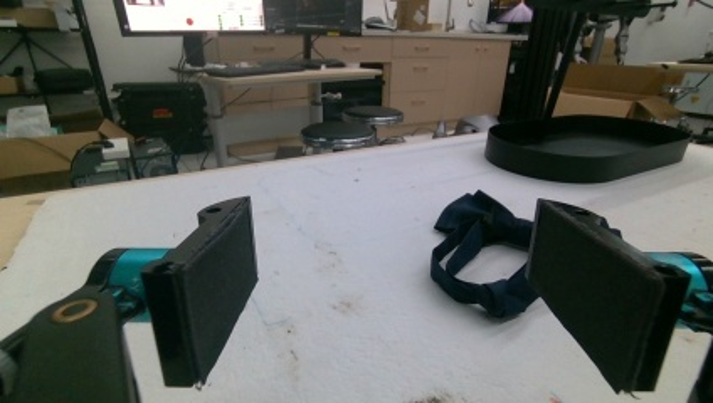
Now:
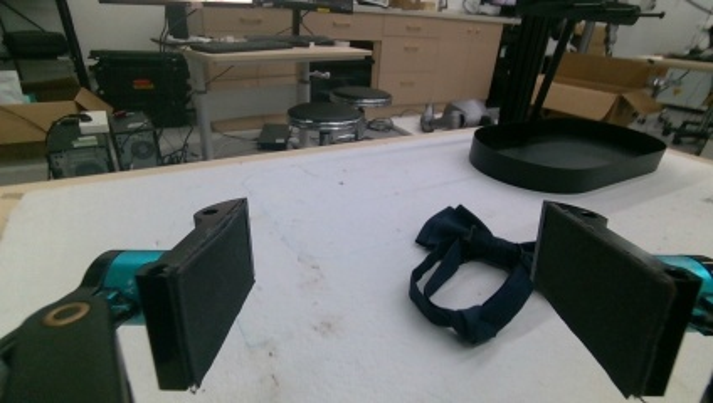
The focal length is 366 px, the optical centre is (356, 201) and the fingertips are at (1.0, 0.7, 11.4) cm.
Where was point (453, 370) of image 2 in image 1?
[481, 344]
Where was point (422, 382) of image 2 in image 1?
[449, 355]
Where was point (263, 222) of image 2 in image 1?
[279, 215]
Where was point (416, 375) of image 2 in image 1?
[442, 349]
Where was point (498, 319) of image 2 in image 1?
[526, 294]
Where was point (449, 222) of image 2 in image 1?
[468, 207]
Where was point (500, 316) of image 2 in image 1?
[528, 290]
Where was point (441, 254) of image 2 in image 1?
[462, 234]
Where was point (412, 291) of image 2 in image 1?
[434, 271]
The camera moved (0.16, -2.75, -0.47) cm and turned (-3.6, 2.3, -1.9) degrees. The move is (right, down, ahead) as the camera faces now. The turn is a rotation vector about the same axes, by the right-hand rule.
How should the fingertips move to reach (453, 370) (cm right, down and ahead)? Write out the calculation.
Same point in image 1: (481, 344)
Lens distortion: small
Corrected for the turn = (481, 344) rotated by (3.6, -2.3, 1.9) degrees = (458, 320)
Parallax in y = 320 - 370 = -50 px
Pixels from centre = 320 - 201 = 119 px
Depth = (focal length · move down - pixels from centre · move ahead) / parallax = (366 · (-2.75) - 119 · (-0.47)) / (-50) = (-1006.5 - (-55.93)) / (-50) = -950.57 / (-50) = 19.0 cm
Right of the camera = (x - centre x) · depth / focal length = (453 - 356) · 19.0 / 366 = 5.0 cm
Down from the camera = (y - centre y) · depth / focal length = (370 - 201) · 19.0 / 366 = 8.8 cm
From the fingertips = (right, down, depth) - fingertips = (5.0, 8.8, 19.0) - (1.0, 0.7, 11.4) = (4.0, 8.1, 7.6) cm
Would the fingertips close on that exact spot? no
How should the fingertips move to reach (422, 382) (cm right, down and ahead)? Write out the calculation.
Same point in image 1: (449, 355)
Lens distortion: small
Corrected for the turn = (449, 355) rotated by (3.6, -2.3, 1.9) degrees = (427, 330)
Parallax in y = 330 - 382 = -52 px
Pixels from centre = 330 - 201 = 129 px
Depth = (focal length · move down - pixels from centre · move ahead) / parallax = (366 · (-2.75) - 129 · (-0.47)) / (-52) = (-1006.5 - (-60.63)) / (-52) = -945.87 / (-52) = 18.2 cm
Right of the camera = (x - centre x) · depth / focal length = (422 - 356) · 18.2 / 366 = 3.3 cm
Down from the camera = (y - centre y) · depth / focal length = (382 - 201) · 18.2 / 366 = 9.0 cm
From the fingertips = (right, down, depth) - fingertips = (3.3, 9.0, 18.2) - (1.0, 0.7, 11.4) = (2.3, 8.3, 6.8) cm
Would the fingertips close on that exact spot? no
